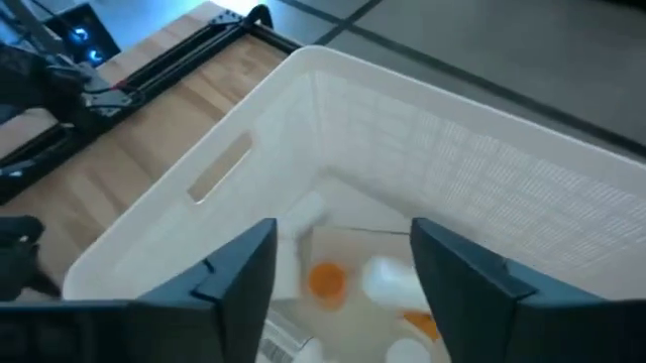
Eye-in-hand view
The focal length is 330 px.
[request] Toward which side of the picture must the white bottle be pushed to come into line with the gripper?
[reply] left
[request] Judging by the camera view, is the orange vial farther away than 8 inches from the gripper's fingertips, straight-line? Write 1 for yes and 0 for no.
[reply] 1
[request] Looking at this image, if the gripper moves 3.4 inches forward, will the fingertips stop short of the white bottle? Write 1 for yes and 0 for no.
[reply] 1
